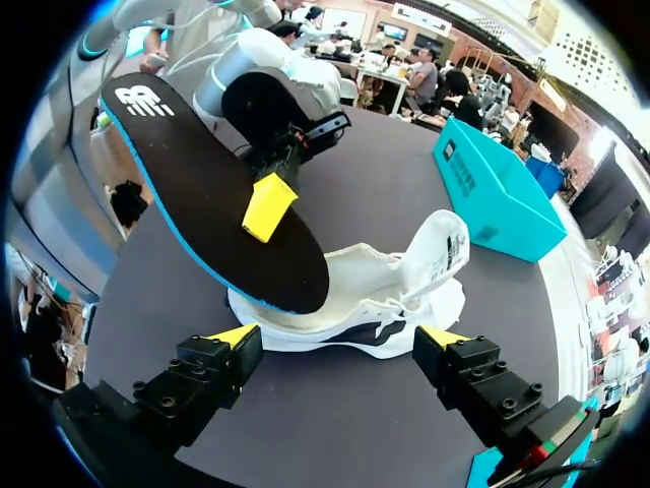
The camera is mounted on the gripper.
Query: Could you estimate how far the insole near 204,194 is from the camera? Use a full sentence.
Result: The insole near 204,194 appears at a camera distance of 9.9 centimetres.
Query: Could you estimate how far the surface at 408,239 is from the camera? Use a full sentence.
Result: The surface at 408,239 appears at a camera distance of 36.0 centimetres.
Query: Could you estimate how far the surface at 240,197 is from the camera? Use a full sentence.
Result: The surface at 240,197 appears at a camera distance of 12.3 centimetres.
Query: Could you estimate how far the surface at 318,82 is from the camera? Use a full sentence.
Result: The surface at 318,82 appears at a camera distance of 20.0 centimetres.
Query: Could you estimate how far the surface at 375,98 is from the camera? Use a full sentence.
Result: The surface at 375,98 appears at a camera distance of 227.6 centimetres.
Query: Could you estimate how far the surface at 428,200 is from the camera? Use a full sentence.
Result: The surface at 428,200 appears at a camera distance of 43.4 centimetres.
